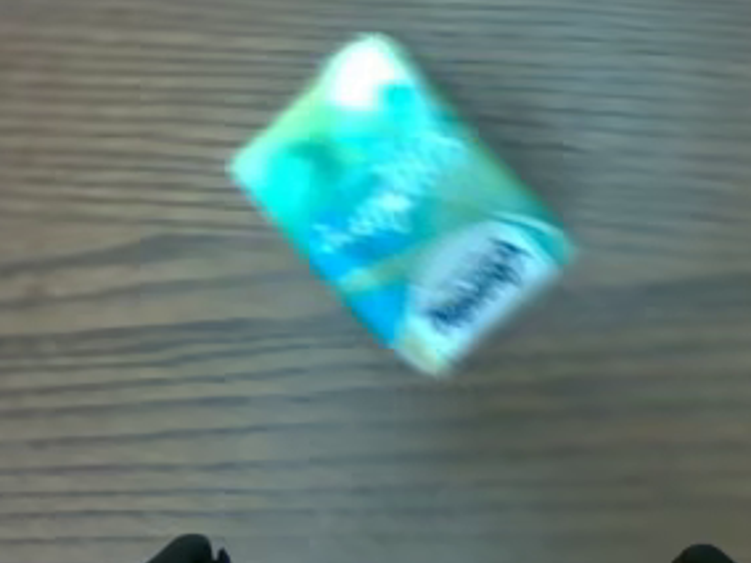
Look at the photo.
* **the mint-green packet located at [405, 210] breadth:** 1.9 in
* **the mint-green packet located at [405, 210] maximum length:** 2.9 in
* **camera-to-mint-green packet located at [405, 210] distance:** 7.9 in
